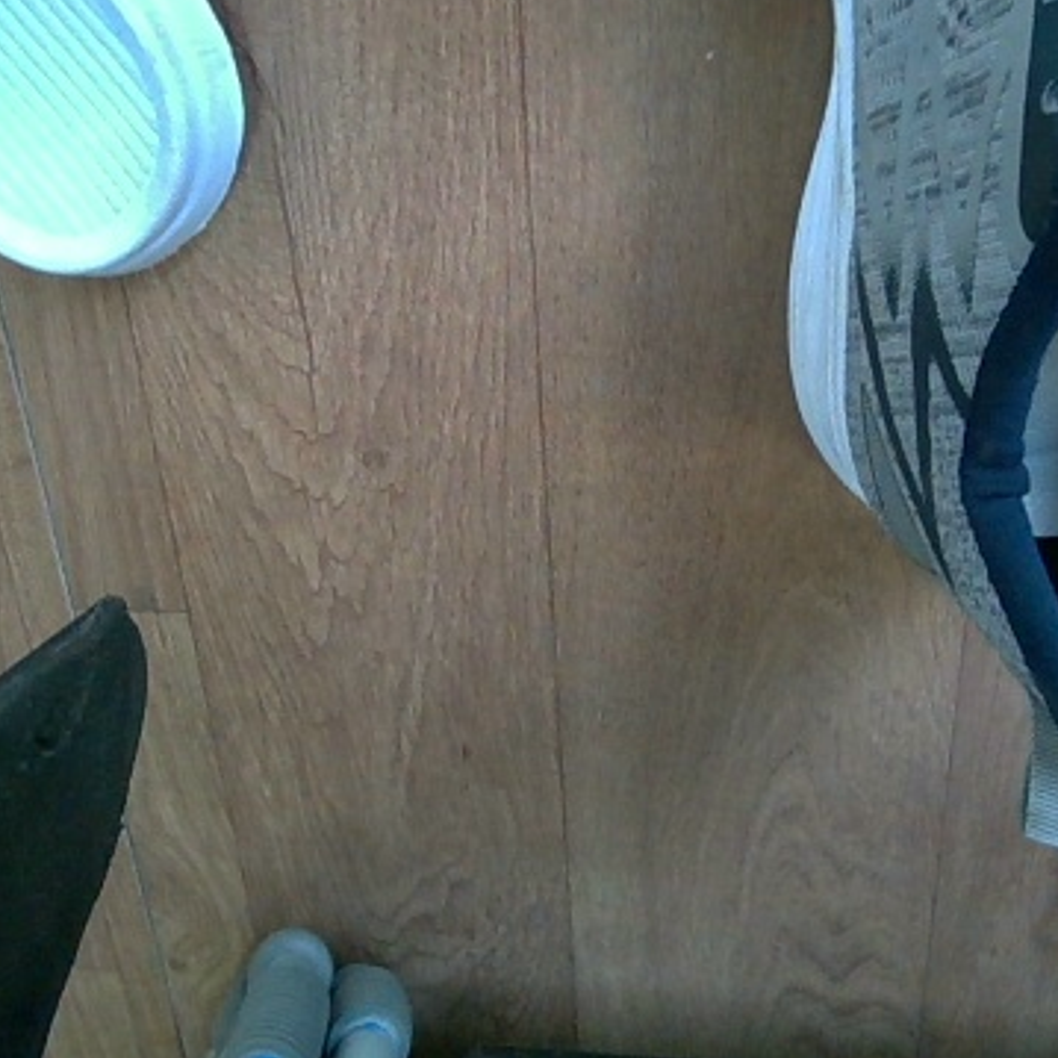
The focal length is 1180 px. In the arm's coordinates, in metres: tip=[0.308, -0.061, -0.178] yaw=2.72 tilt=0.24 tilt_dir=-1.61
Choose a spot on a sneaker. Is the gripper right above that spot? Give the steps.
Sneaker: pixel (950, 113)
Going straight down, the gripper lands at: (606, 258)
Error right in the picture ≈ 0.048 m
Error up in the picture ≈ 0.041 m
Picture right, in the arm's axes = (cos(yaw), sin(yaw)) = (cos(2.72), sin(2.72)) = (-0.912, 0.409)
Picture up, in the arm's axes = (-sin(yaw), cos(yaw)) = (-0.409, -0.912)
Move = error right × picture right + error up × picture up = 0.048 × (-0.912, 0.409) + 0.041 × (-0.409, -0.912) = (-0.061, -0.018) m
Goal = tip + move = (0.308, -0.061) + (-0.061, -0.018) = (0.247, -0.079) m
Length of the move = √((-0.061)² + (-0.018)²) = 0.064 m
Lined up (within 0.02 m)? 0.064 ≥ 0.02, so no
